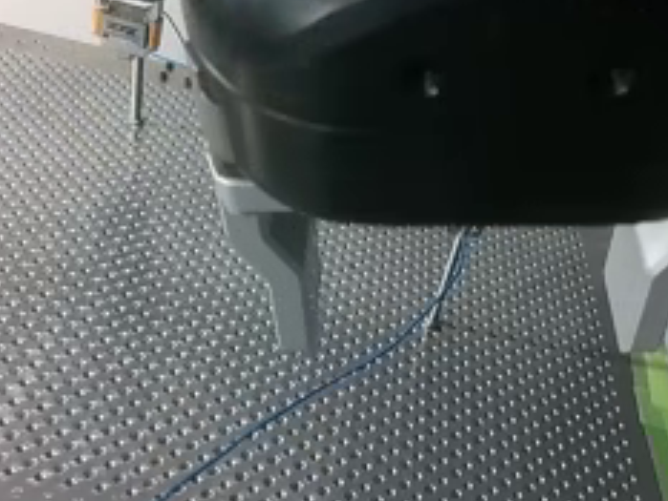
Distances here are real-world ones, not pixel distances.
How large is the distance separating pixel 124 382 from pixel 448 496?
26.2cm

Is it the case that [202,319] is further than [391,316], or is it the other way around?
[391,316]

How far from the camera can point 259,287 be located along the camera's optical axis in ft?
2.617

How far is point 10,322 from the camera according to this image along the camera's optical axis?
0.706 meters

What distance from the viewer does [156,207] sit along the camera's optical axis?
0.871 m

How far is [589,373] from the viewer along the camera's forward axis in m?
0.788

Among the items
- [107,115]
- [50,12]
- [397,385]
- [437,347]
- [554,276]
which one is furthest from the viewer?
[50,12]

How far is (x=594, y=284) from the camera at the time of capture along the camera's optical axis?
35.64 inches

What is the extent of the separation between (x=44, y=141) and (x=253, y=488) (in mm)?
477

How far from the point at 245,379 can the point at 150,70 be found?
20.92 inches

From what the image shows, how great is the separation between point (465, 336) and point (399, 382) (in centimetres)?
9.9

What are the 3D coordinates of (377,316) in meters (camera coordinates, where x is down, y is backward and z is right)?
(0.061, -0.798, 0.039)

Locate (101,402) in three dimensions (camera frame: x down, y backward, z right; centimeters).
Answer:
(11.3, -65.7, -17.2)

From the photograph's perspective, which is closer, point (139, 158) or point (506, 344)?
point (506, 344)

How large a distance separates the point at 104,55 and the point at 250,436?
2.041 ft

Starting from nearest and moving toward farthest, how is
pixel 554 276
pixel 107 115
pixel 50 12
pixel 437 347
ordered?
pixel 437 347 → pixel 554 276 → pixel 107 115 → pixel 50 12

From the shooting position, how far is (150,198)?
87.8 cm

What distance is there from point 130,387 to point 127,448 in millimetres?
59

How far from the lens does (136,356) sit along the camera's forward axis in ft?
2.303

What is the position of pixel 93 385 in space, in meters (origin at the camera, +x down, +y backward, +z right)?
(0.102, -0.669, -0.181)

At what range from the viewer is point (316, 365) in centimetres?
73.2

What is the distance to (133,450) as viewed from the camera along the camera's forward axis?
2.053ft

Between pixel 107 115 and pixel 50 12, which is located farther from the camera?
pixel 50 12
